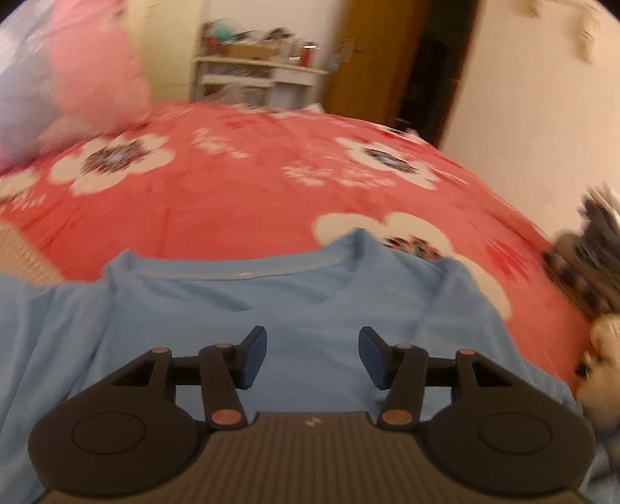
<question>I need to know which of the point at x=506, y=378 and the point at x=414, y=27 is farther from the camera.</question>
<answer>The point at x=414, y=27</answer>
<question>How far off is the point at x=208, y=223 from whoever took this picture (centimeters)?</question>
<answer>~28.4 centimetres</answer>
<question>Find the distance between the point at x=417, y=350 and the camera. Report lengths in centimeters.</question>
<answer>~9.8 centimetres</answer>
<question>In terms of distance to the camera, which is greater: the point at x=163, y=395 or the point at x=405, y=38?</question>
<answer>The point at x=405, y=38</answer>
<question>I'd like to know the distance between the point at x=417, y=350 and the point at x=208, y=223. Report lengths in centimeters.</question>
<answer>~24.8 centimetres</answer>
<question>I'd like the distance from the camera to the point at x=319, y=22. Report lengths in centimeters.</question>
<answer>~161.9 centimetres</answer>
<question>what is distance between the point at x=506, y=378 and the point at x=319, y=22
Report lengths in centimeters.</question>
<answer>~243.3 centimetres</answer>
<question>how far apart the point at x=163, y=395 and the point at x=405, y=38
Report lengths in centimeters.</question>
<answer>~273.1 centimetres</answer>
